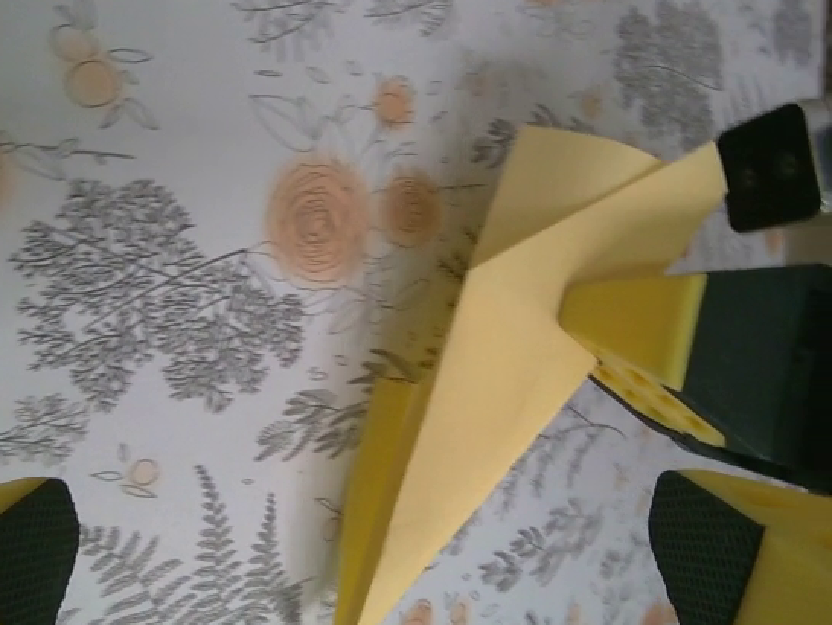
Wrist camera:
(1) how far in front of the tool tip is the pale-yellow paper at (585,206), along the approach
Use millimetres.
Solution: 116 mm.
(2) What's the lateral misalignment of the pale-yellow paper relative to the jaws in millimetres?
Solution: 75 mm to the right.
